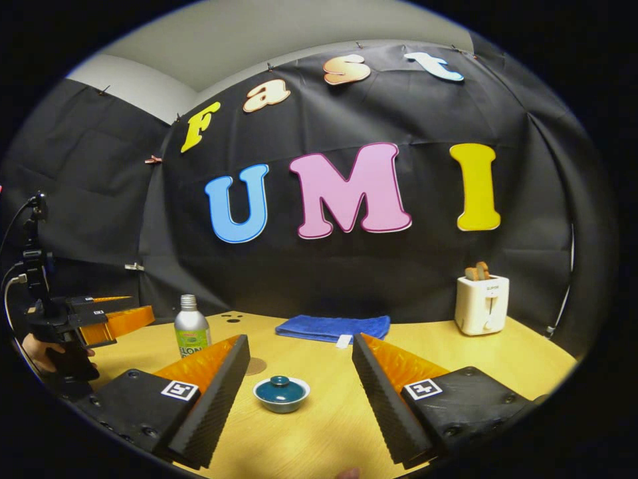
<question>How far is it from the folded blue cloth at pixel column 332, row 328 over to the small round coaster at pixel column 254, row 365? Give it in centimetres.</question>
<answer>approximately 31.4cm</answer>
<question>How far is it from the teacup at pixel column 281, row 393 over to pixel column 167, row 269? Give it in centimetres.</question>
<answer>approximately 112.5cm</answer>
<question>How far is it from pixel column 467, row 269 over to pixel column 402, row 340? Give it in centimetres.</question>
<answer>approximately 30.8cm</answer>
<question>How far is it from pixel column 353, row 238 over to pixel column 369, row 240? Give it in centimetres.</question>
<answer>approximately 5.3cm</answer>
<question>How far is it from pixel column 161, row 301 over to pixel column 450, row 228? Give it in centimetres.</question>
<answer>approximately 143.6cm</answer>
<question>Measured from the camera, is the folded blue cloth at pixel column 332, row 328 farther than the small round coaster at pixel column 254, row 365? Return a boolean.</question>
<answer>true</answer>
